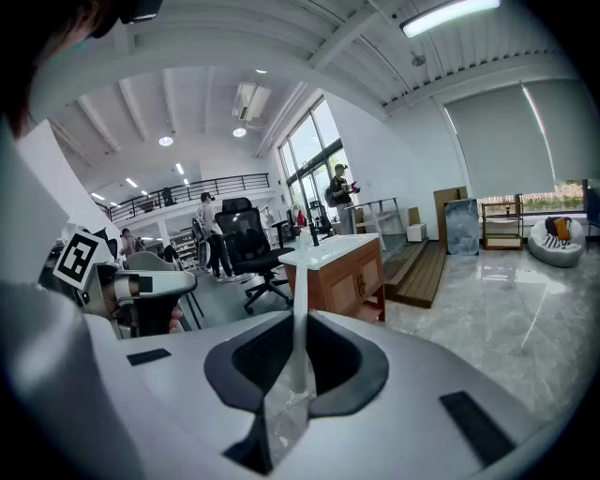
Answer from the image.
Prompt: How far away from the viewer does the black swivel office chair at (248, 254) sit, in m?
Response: ~1.47 meters.

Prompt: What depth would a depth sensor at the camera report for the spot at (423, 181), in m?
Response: ~2.07 meters.

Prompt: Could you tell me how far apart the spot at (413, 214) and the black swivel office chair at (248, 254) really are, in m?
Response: ~3.03 meters.

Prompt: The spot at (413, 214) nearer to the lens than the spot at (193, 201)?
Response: Yep.

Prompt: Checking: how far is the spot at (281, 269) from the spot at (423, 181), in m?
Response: ~3.08 meters.

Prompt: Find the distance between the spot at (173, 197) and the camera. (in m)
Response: ~4.69 meters.

